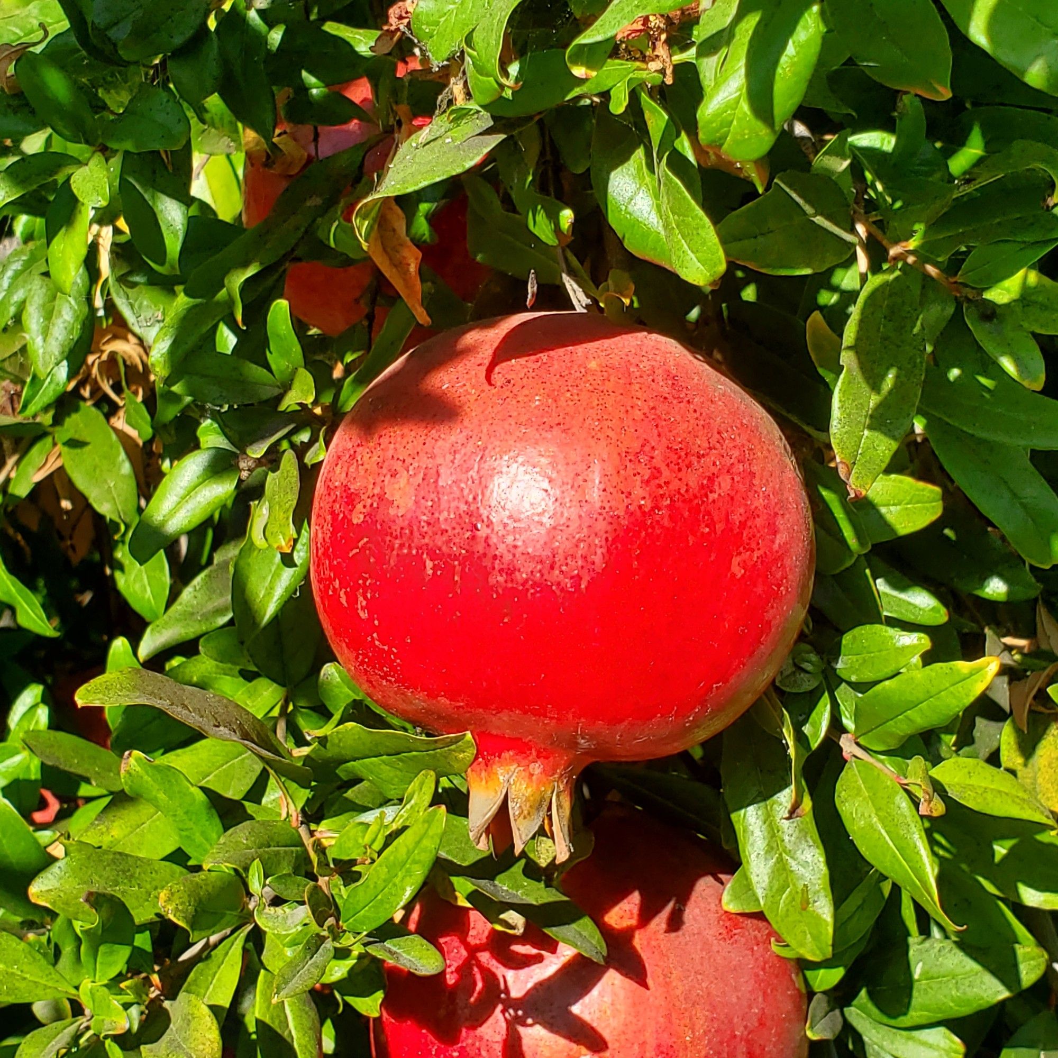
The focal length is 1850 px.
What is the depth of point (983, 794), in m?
0.38
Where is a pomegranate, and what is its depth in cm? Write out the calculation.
Pixel: (557, 553)
Endpoints: (316, 507), (807, 595)
Size in the image = √((807 − 316)² + (595 − 507)²) = 499 px
Real size ≈ 9.2 cm
Distance = focal length × real size ÷ size in the image = 1850 × 9.2 ÷ 499 = 34.1 cm
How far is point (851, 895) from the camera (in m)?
0.39
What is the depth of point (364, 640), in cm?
34.9
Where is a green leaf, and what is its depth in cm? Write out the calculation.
Pixel: (776, 840)
Endpoints: (738, 723), (819, 958)
Size in the image = √((819 − 738)² + (958 − 723)²) = 249 px
Real size ≈ 5.2 cm
Distance = focal length × real size ÷ size in the image = 1850 × 5.2 ÷ 249 = 38.6 cm
